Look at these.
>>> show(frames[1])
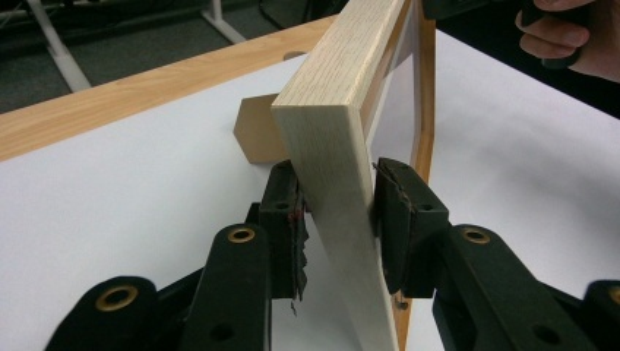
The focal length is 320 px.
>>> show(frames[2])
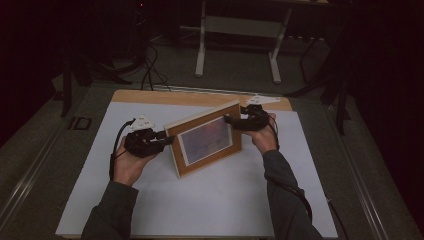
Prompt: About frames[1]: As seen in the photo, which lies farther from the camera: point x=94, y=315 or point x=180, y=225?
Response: Point x=180, y=225.

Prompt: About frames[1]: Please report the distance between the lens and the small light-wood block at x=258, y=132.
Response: 0.276m.

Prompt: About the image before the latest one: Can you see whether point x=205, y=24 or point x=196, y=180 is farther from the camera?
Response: Point x=205, y=24.

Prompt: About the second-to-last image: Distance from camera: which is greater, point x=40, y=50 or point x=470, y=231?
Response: Point x=40, y=50.

